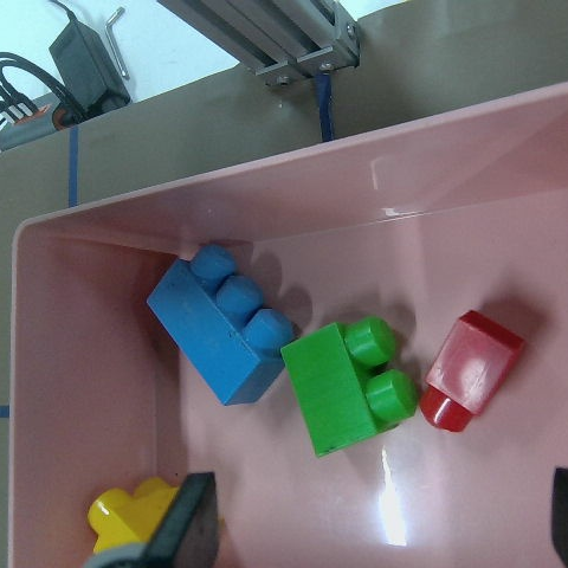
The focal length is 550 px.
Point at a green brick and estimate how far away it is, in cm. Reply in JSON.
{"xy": [353, 401], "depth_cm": 28.9}
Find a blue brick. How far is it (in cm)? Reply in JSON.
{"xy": [208, 307], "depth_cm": 34.1}
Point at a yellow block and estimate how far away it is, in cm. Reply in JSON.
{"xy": [123, 520], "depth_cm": 32.1}
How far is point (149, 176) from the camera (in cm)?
42.3
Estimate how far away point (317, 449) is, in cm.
29.5
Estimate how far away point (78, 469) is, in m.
0.343
